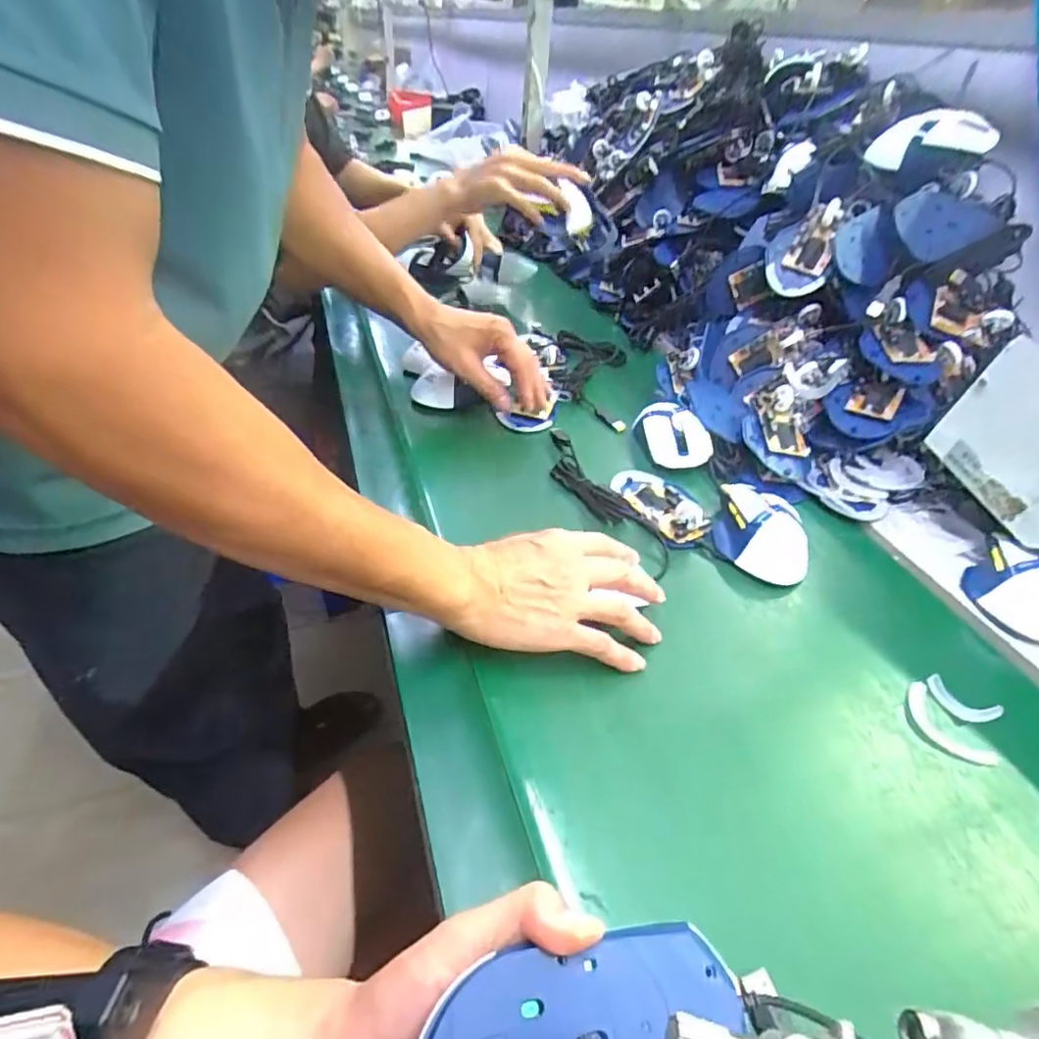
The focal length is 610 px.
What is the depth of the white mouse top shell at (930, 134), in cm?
72.1
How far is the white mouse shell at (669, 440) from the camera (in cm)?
65.3
